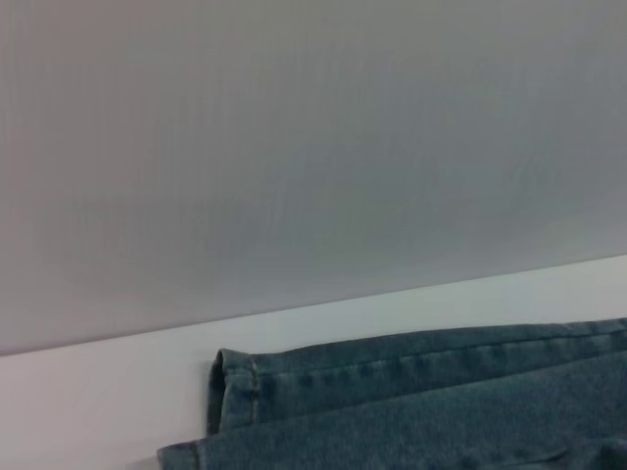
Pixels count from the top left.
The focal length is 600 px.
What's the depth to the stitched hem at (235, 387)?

33.9 centimetres

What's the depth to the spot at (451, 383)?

37.3 centimetres

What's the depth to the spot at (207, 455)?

29.8 centimetres

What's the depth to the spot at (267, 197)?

32.0 centimetres

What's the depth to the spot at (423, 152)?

33.0 centimetres

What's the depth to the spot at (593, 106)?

34.0 centimetres

